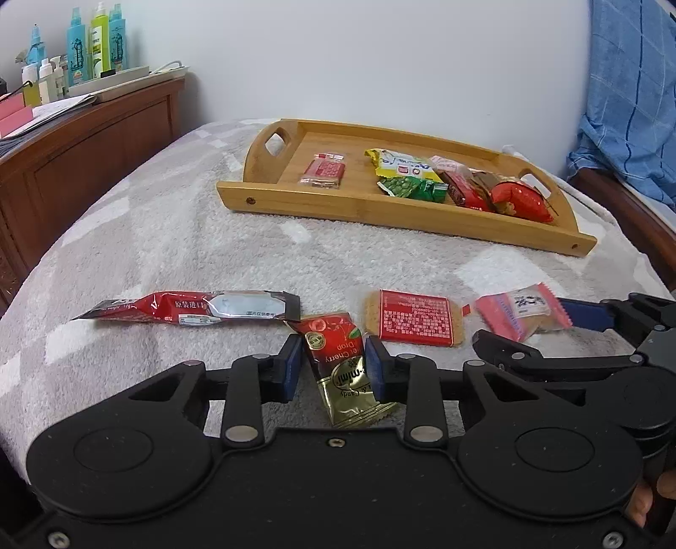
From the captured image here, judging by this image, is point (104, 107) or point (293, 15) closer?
point (104, 107)

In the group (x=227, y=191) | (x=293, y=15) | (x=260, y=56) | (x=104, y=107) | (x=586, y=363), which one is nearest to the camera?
(x=586, y=363)

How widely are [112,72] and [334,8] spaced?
453 millimetres

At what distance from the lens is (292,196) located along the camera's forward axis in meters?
0.251

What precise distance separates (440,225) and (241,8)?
633 mm

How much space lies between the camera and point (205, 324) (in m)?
0.170

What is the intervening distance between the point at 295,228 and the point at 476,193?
18.1cm

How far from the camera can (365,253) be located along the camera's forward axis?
24.0 cm

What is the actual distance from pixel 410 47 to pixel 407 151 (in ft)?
1.054

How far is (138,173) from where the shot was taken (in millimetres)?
376

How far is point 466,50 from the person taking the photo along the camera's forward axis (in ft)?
1.706

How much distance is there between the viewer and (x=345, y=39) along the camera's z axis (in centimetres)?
53.3

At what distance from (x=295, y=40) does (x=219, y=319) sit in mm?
625

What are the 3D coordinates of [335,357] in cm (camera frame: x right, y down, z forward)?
(0.0, 4.3, 14.5)

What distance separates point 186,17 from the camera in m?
0.481

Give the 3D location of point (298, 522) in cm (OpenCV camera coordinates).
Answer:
(-0.6, 4.1, 3.8)

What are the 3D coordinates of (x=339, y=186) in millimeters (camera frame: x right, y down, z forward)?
(3, -77, 301)

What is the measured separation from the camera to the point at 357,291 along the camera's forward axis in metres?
0.211

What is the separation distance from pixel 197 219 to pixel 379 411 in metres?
0.215

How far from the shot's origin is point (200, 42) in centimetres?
52.5

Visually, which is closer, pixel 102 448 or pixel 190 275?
pixel 102 448

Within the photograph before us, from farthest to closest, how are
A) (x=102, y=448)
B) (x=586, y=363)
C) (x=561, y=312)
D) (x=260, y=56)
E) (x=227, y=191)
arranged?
(x=260, y=56), (x=227, y=191), (x=561, y=312), (x=586, y=363), (x=102, y=448)

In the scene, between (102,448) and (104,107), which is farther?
(104,107)
